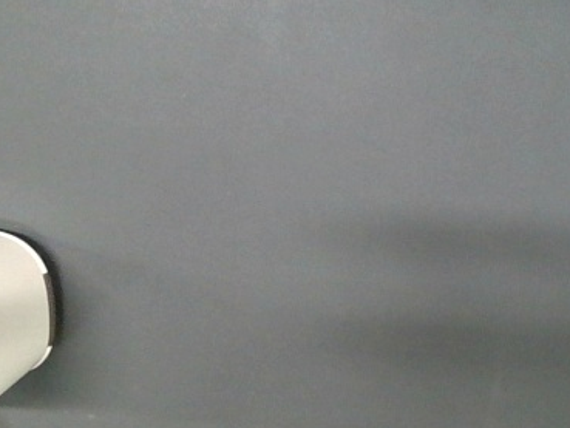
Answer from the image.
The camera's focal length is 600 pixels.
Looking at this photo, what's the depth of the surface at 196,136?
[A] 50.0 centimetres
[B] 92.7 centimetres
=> A
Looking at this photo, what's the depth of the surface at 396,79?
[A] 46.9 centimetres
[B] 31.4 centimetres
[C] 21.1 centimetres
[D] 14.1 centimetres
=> A
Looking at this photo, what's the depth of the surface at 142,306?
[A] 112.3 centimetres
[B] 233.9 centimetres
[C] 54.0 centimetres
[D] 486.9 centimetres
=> C
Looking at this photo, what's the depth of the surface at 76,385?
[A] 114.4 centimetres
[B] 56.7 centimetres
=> B
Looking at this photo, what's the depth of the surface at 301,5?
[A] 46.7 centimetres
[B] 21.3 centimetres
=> A
